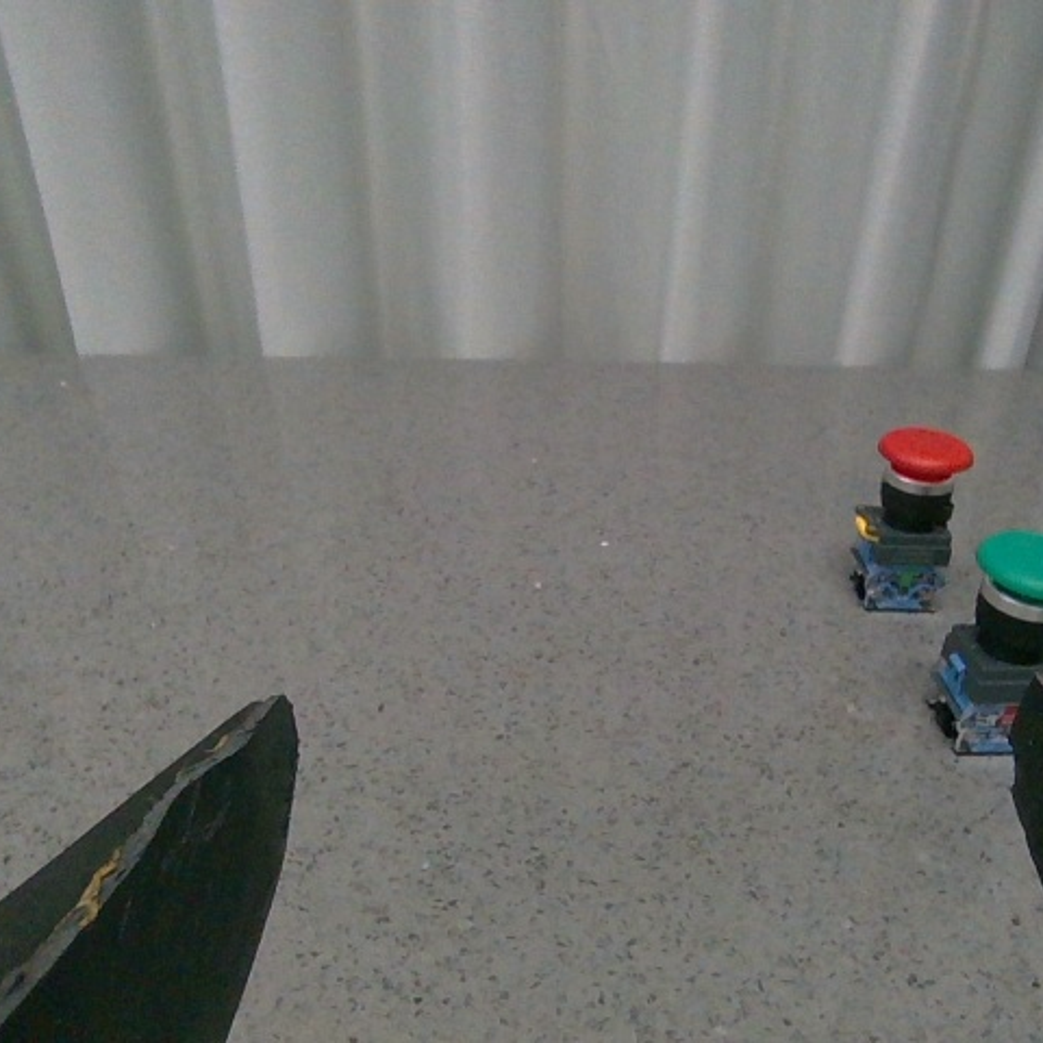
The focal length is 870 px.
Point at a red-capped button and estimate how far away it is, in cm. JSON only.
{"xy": [924, 455], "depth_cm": 35.2}
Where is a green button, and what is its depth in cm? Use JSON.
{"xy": [1035, 566], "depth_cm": 28.0}
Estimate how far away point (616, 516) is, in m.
0.46
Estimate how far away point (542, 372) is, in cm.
66.9
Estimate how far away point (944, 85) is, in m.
0.60
